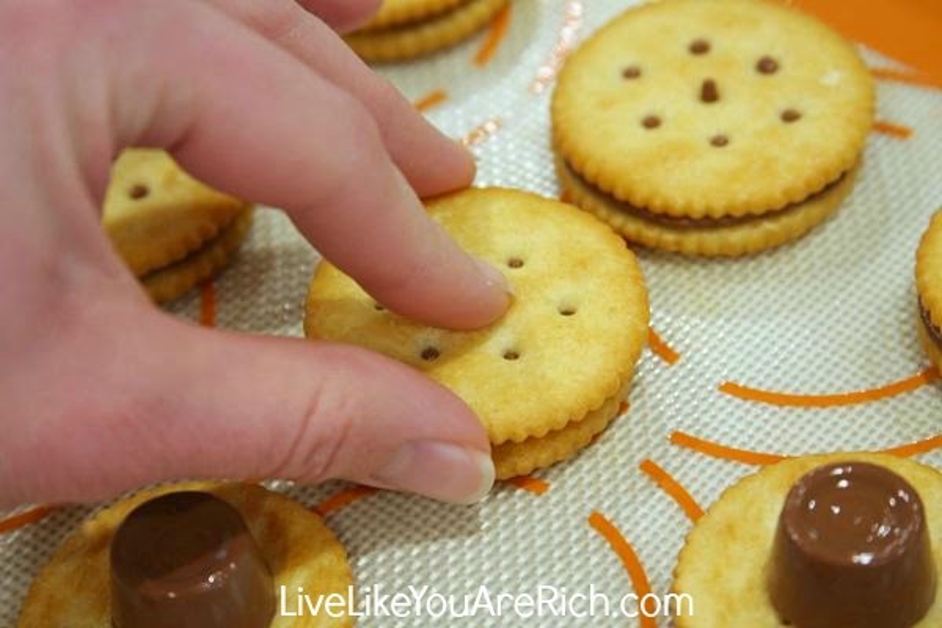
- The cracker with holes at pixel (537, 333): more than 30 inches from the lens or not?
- no
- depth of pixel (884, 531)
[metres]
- ~0.256 metres
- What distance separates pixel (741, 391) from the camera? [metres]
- ~0.301 metres
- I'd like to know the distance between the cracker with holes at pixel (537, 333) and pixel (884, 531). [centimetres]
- ~6.0 centimetres
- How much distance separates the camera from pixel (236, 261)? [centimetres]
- ~32.5 centimetres
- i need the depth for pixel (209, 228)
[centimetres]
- ~31.7 centimetres
